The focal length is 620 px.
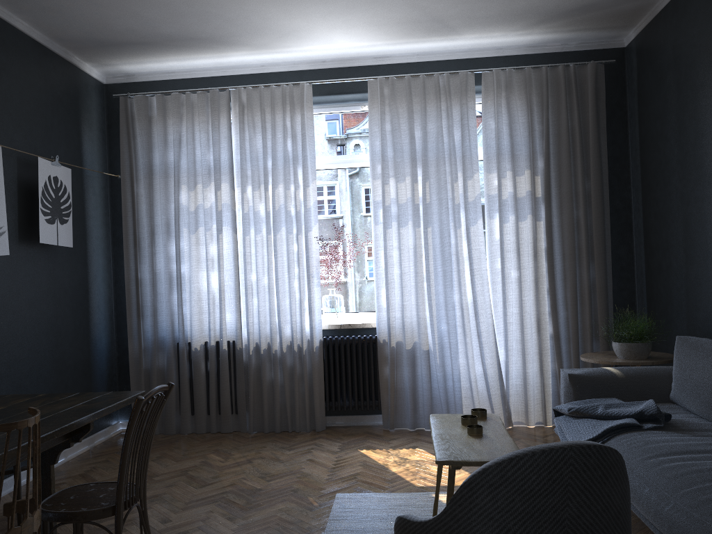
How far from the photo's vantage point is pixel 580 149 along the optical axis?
471cm

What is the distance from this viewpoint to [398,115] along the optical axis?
15.9 ft

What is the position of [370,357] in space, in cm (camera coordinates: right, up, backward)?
(11, -64, -491)

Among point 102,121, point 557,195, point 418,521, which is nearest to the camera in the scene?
point 418,521

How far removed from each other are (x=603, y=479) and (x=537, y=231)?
3531 millimetres

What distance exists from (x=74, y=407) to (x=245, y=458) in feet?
6.21

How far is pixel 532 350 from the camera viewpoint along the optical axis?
4.77m

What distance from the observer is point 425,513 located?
310cm

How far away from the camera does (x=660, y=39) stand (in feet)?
14.0

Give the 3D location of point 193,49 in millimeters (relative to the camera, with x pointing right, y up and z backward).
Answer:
(-1238, 1732, -4700)

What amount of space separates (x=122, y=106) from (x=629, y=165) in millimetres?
4109

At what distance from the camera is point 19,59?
160 inches

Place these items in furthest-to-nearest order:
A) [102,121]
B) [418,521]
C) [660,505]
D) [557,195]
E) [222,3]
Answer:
[102,121], [557,195], [222,3], [660,505], [418,521]

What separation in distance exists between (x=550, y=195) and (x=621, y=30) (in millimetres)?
1358

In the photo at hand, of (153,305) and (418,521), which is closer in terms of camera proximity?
(418,521)

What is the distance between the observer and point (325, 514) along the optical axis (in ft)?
10.4

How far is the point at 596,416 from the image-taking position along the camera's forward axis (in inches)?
127

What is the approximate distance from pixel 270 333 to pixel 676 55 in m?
3.47

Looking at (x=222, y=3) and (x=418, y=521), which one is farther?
(x=222, y=3)

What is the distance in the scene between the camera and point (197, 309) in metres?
4.99

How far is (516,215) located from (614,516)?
353 cm

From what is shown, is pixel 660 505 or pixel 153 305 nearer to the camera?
pixel 660 505

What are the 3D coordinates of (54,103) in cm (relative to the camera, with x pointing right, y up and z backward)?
(-218, 125, -447)
